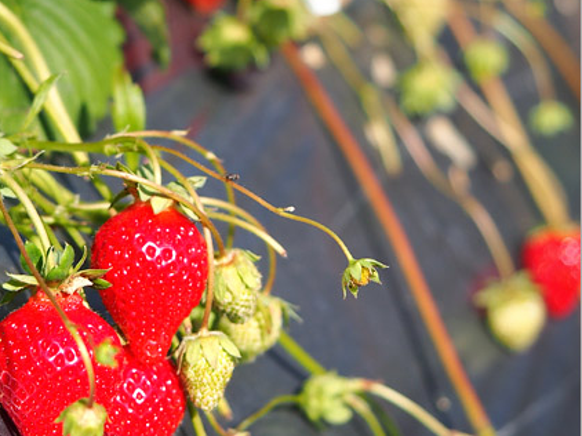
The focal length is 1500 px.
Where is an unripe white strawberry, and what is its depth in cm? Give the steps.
Pixel: (236, 286)
Opposite edges: (233, 320), (239, 250)
Size in the image = √((239 − 233)² + (320 − 250)²) = 70 px
True size ≈ 1.7 cm
Depth = focal length × true size ÷ size in the image = 1500 × 1.7 ÷ 70 = 36.4 cm
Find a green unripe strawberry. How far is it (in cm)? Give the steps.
Pixel: (206, 367)
Opposite edges: (203, 410), (210, 331)
Size in the image = √((210 − 203)² + (410 − 331)²) = 79 px
True size ≈ 1.9 cm
Depth = focal length × true size ÷ size in the image = 1500 × 1.9 ÷ 79 = 36.1 cm
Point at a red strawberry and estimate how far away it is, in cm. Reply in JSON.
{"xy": [47, 367], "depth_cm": 34.0}
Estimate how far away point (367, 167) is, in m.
0.536
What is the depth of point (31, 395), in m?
0.344
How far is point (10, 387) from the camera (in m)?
0.348
